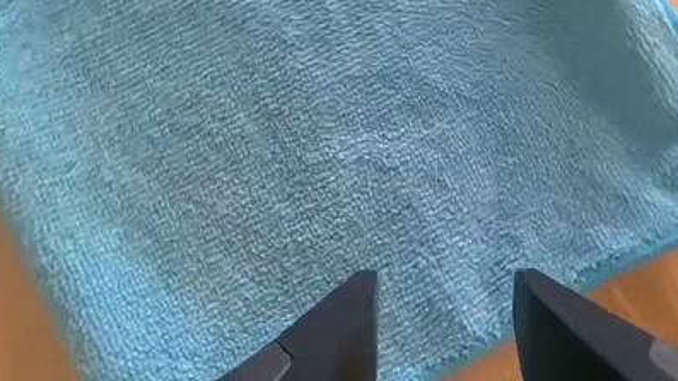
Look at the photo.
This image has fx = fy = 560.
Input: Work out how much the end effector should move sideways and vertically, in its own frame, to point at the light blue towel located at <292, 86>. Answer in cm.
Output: 4.1 to the left / 2.9 up
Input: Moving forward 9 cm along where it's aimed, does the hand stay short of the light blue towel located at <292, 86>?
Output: No.
